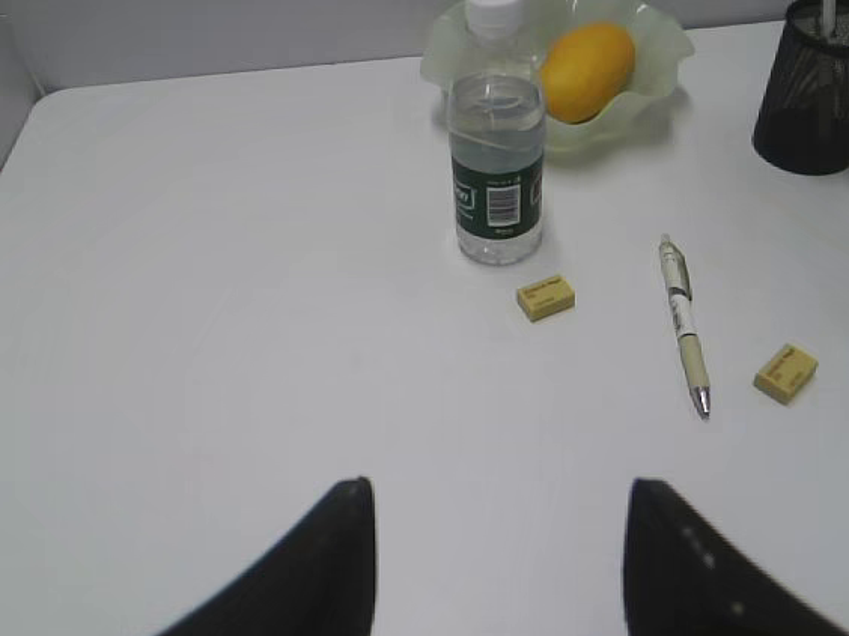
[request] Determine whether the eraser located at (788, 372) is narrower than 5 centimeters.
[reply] yes
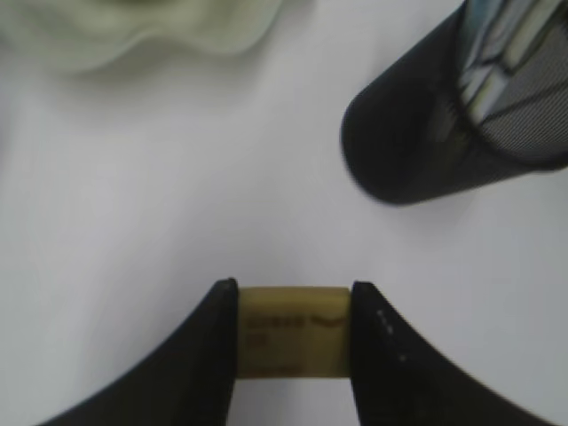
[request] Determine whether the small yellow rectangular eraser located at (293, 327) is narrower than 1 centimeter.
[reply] no
